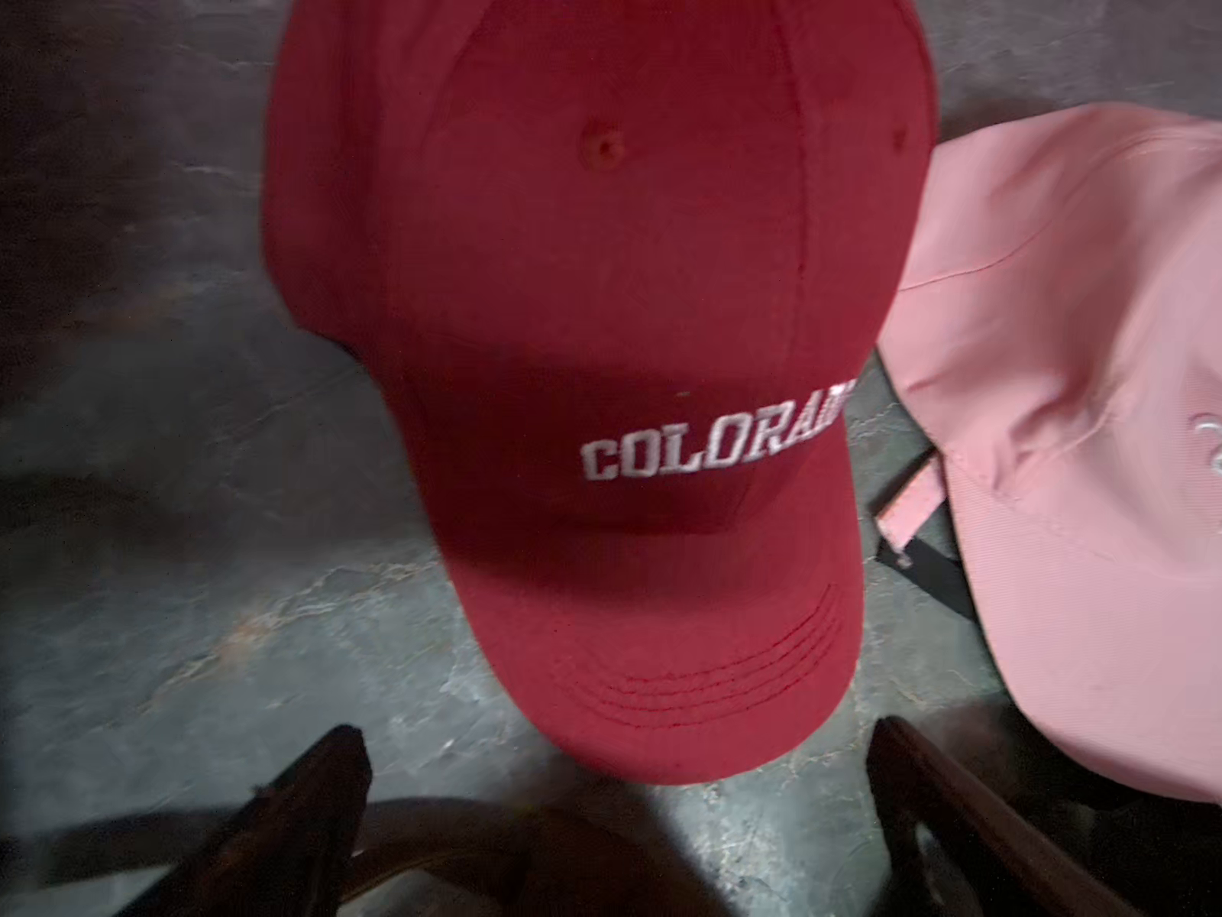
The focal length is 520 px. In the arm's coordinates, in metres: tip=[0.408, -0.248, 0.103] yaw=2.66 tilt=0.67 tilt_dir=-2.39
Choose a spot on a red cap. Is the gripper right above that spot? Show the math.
Red cap: pixel (590, 205)
Spot straight below the gripper: (562, 664)
Offset right in the image ~ -0.010 m (as if seen from straight overhead; perspective puts the point's pixel right of the landing spot)
Offset up in the image ~ 0.090 m
Image right, in the arm's axes = (cos(yaw), sin(yaw)) = (cos(2.66), sin(2.66)) = (-0.886, 0.463)
Image up, in the arm's axes = (-sin(yaw), cos(yaw)) = (-0.463, -0.886)
Move = offset right * image right + offset up * image up = -0.010 * (-0.886, 0.463) + 0.090 * (-0.463, -0.886) = (-0.033, -0.084) m
Goal = tip + move = (0.408, -0.248) + (-0.033, -0.084) = (0.375, -0.332) m
Length of the move = sqrt((-0.033)**2 + (-0.084)**2) = 0.090 m
Lined up (within 0.02 m)? 0.090 >= 0.02, so no
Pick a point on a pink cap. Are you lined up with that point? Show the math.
Pink cap: pixel (1120, 332)
Spot straight below the gripper: (562, 664)
Offset right in the image ~ 0.172 m
Offset up in the image ~ 0.098 m
Image right, in the arm's axes = (cos(yaw), sin(yaw)) = (cos(2.66), sin(2.66)) = (-0.886, 0.463)
Image up, in the arm's axes = (-sin(yaw), cos(yaw)) = (-0.463, -0.886)
Move = offset right * image right + offset up * image up = 0.172 * (-0.886, 0.463) + 0.098 * (-0.463, -0.886) = (-0.198, -0.007) m
Goal = tip + move = (0.408, -0.248) + (-0.198, -0.007) = (0.210, -0.255) m
Length of the move = sqrt((-0.198)**2 + (-0.007)**2) = 0.198 m
Lined up (within 0.02 m)? 0.198 >= 0.02, so no
